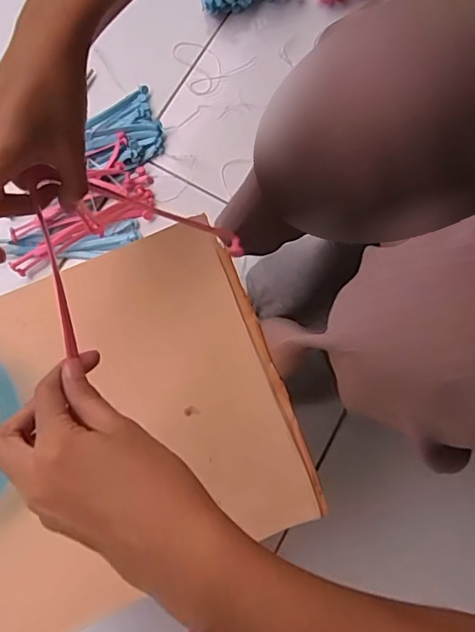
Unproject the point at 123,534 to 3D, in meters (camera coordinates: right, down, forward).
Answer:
(-0.049, 0.090, 0.233)

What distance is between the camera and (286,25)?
0.67 m

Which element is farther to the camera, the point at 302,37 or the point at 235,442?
the point at 302,37

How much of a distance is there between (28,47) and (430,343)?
24.6 centimetres

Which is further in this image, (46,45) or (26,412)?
(26,412)

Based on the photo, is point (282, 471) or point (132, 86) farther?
point (132, 86)

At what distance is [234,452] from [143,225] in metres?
0.36

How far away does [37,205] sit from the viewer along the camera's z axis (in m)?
0.31

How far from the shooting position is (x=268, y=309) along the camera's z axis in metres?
0.62

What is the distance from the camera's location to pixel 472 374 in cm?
22.4

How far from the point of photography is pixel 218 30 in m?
0.67

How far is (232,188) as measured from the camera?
66.6 cm

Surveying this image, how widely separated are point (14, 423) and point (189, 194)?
44.6 centimetres

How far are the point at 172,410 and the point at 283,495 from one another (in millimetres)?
98

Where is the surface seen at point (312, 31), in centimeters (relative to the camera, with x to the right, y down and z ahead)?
(10.6, -40.3, 66.2)

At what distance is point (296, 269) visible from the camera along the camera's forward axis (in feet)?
2.03

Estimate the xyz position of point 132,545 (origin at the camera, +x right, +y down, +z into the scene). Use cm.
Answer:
(-4.5, 9.4, 23.3)

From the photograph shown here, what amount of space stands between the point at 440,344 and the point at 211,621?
0.15 metres

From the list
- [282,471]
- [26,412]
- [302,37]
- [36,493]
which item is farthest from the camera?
[302,37]

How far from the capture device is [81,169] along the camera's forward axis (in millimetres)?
297

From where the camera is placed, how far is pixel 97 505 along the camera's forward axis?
235 mm

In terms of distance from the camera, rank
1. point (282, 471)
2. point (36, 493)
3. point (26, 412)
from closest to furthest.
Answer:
point (36, 493) < point (26, 412) < point (282, 471)
